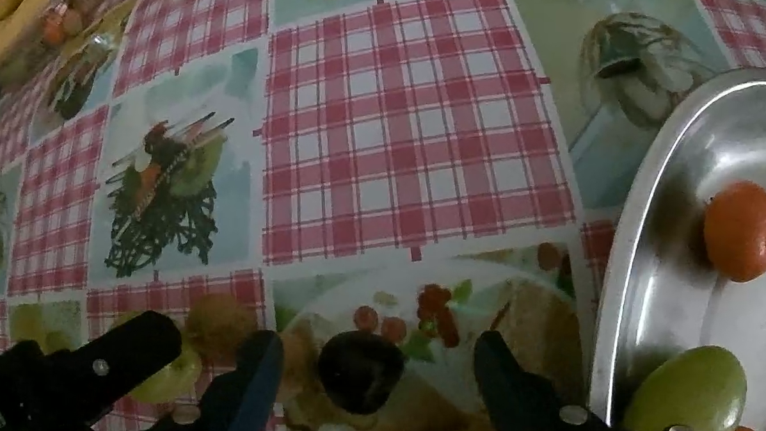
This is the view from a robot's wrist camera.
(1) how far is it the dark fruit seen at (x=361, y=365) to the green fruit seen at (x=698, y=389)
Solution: Estimated: 10.6 centimeters.
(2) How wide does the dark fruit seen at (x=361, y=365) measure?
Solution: Best guess: 2.5 centimeters.
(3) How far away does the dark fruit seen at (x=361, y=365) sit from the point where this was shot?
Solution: It's about 11.6 centimeters away.
